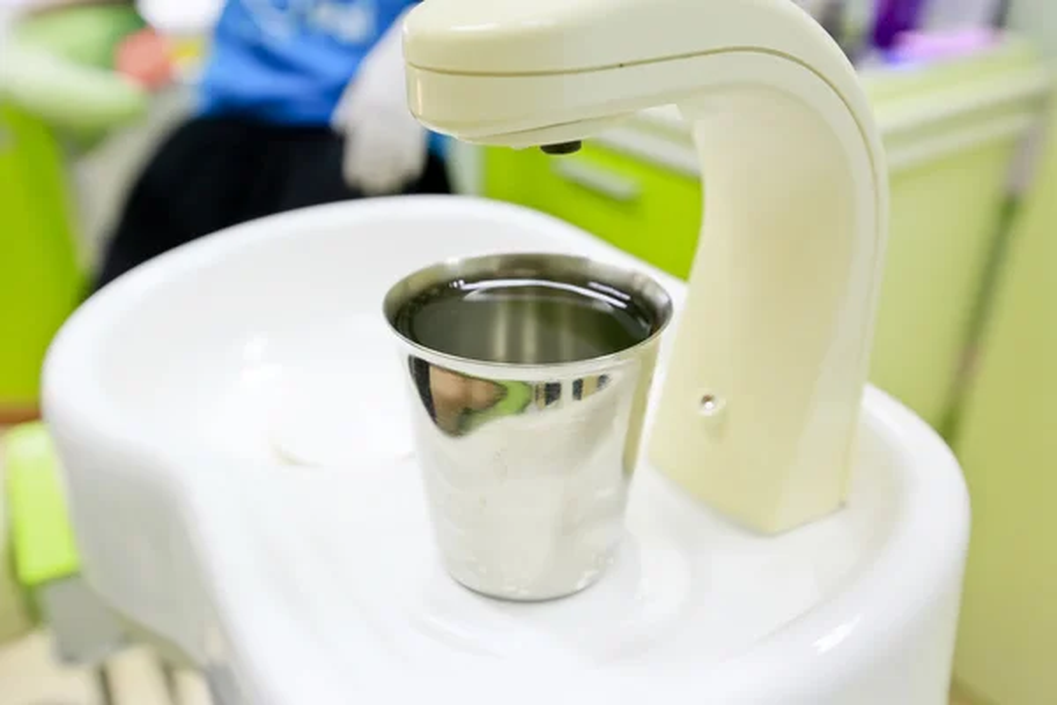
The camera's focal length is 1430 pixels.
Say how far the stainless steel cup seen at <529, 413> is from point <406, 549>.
approx. 72 millimetres

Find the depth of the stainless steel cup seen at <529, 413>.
approx. 330 millimetres

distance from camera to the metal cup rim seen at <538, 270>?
approx. 375 millimetres

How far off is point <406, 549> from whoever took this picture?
approx. 381 millimetres

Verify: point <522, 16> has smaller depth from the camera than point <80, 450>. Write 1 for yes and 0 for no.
1

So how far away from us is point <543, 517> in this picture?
approx. 346 millimetres

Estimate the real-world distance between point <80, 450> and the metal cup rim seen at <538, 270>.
approx. 132 millimetres

